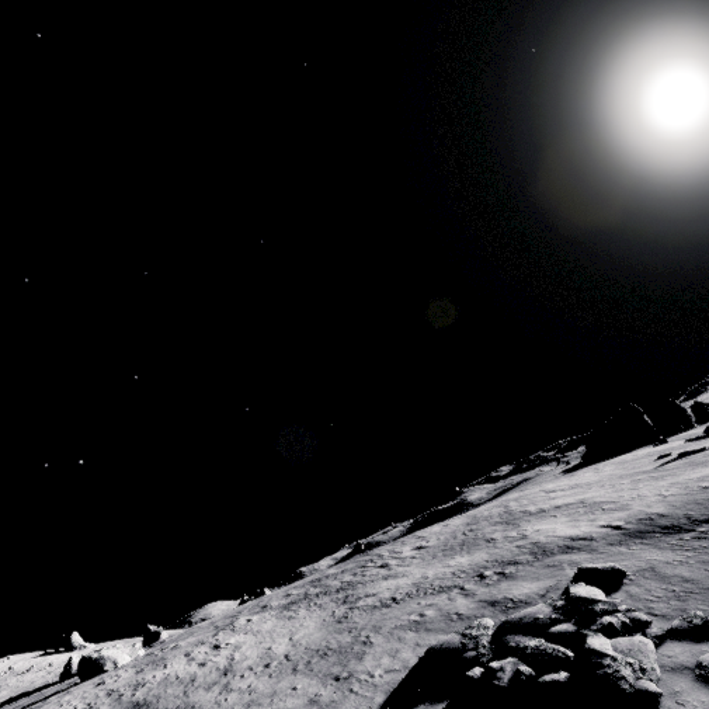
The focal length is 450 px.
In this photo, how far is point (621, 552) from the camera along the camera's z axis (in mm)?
14228

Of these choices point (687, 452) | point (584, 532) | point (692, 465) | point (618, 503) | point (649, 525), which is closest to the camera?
point (649, 525)

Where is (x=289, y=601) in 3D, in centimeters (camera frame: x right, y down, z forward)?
(-349, 1388, 2465)

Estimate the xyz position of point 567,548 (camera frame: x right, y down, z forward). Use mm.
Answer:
(8119, 7427, 16252)

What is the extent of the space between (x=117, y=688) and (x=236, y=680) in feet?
22.3

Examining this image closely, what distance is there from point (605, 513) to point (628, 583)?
29.8 feet

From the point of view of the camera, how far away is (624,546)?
14749 mm

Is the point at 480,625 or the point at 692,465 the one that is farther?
the point at 692,465

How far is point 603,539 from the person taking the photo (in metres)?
16.1

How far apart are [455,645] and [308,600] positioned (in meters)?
15.4

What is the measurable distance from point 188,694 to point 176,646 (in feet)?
30.6

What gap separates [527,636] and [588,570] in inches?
157

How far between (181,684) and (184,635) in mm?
15043

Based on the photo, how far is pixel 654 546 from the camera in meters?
13.9

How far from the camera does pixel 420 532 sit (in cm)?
3742

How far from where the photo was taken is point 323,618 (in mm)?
18872

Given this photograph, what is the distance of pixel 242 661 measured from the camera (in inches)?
634

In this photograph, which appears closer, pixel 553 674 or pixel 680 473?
pixel 553 674

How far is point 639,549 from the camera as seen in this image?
46.1 feet

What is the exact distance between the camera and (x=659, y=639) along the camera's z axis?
8.86m

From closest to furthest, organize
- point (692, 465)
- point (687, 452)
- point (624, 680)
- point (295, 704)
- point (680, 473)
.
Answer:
point (624, 680), point (295, 704), point (680, 473), point (692, 465), point (687, 452)

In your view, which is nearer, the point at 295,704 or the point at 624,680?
the point at 624,680

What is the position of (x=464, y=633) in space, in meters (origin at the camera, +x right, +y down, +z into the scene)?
(2.73, 6.95, 10.66)
